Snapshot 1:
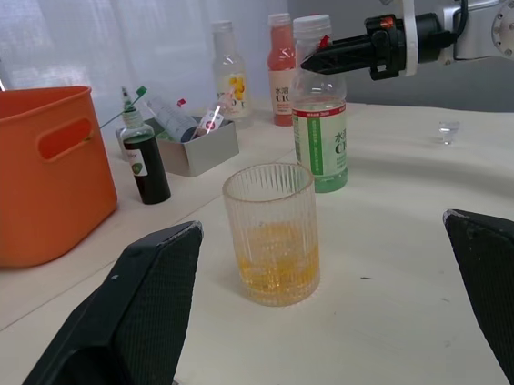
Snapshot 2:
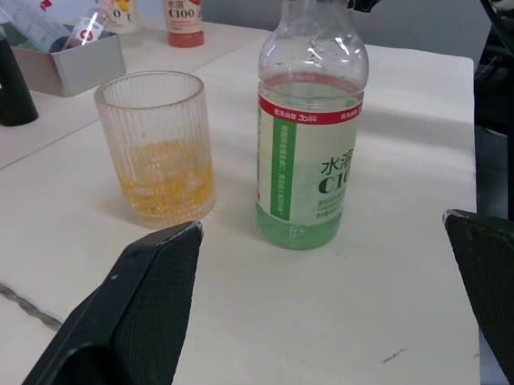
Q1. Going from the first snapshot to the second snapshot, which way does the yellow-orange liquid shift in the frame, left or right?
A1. Left

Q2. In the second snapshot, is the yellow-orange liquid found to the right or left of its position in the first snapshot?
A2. Left

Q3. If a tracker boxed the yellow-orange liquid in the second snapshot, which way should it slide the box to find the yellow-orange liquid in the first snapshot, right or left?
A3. Right

